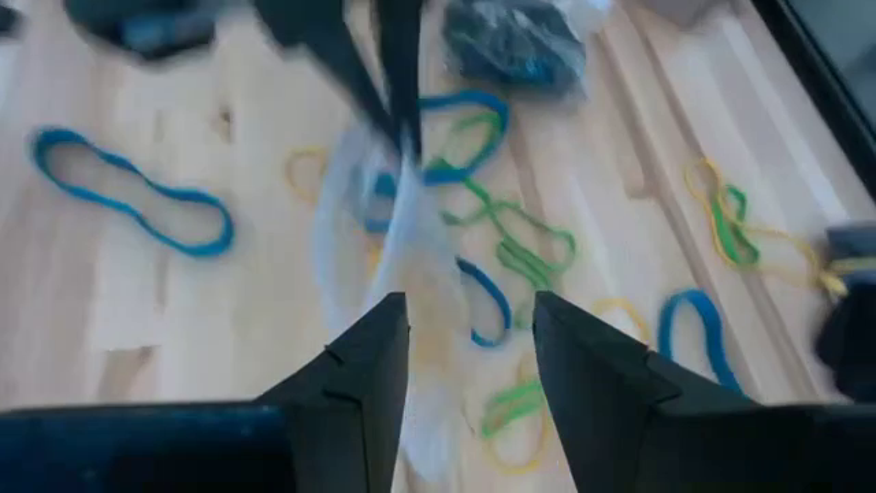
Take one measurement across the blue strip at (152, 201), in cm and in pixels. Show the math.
True span ≈ 16.6 cm
Edges: (33, 142), (232, 241)
Apparent span = √((232 - 33)² + (241 - 142)²) = 222 px
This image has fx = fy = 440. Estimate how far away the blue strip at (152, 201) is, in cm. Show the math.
Depth = focal length × true span / apparent span = 440 × 16.6 / 222 = 32.9 cm
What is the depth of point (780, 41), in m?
0.463
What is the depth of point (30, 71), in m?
0.353
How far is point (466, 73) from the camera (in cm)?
38.5
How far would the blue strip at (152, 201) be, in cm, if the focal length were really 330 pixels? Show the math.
Depth = focal length × true span / apparent span = 330 × 16.6 / 222 = 24.7 cm
